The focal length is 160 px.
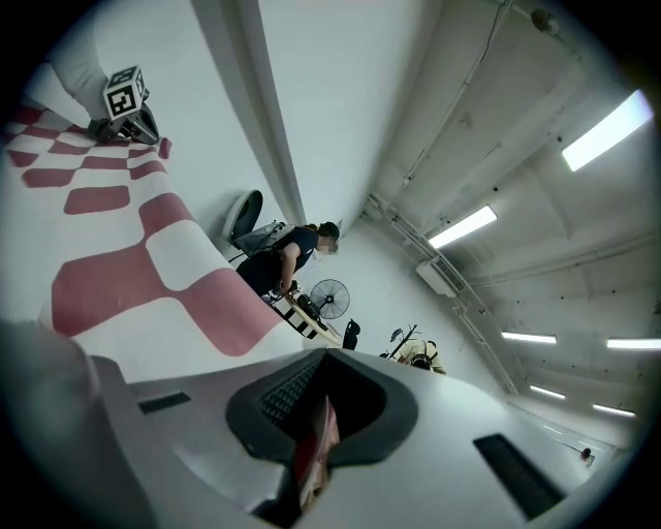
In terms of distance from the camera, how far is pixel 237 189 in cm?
85.9

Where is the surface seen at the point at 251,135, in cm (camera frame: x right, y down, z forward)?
(-42.8, -75.0, 64.4)

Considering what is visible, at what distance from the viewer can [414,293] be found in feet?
10.78

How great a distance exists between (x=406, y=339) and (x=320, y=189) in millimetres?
2614

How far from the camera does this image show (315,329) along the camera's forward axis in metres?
1.40

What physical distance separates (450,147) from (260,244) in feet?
7.69

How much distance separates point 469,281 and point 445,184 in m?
2.29

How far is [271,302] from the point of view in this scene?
2328mm

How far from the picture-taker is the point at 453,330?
312.7 centimetres

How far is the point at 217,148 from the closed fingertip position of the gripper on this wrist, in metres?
0.98

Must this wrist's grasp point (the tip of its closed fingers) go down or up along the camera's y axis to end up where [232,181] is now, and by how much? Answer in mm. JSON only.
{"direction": "up", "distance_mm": 608}

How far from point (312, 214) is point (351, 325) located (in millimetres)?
1527

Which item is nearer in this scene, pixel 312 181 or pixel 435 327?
pixel 312 181

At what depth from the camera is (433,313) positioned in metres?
3.20

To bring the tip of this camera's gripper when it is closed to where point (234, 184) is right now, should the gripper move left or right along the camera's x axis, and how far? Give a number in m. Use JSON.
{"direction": "left", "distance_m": 0.583}

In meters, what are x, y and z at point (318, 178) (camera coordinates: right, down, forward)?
(-0.091, -0.802, 1.214)

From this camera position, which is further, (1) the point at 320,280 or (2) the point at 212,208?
(1) the point at 320,280

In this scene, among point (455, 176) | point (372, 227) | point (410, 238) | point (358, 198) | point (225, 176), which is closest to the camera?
point (225, 176)

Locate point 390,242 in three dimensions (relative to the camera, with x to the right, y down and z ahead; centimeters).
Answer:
(145.3, -70.1, 350.2)

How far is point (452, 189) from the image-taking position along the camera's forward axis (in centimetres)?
169.8

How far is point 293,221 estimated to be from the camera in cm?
175.3

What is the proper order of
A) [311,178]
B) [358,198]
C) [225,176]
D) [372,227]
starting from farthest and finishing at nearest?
[372,227]
[358,198]
[311,178]
[225,176]

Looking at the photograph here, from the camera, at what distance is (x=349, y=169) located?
1497 millimetres

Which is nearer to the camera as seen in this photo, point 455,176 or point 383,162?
point 455,176

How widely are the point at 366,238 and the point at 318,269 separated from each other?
4.318 feet

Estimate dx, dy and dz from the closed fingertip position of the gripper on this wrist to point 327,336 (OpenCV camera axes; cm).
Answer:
(-0.7, 58.0, 136.6)

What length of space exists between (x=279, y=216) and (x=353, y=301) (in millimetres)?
2359
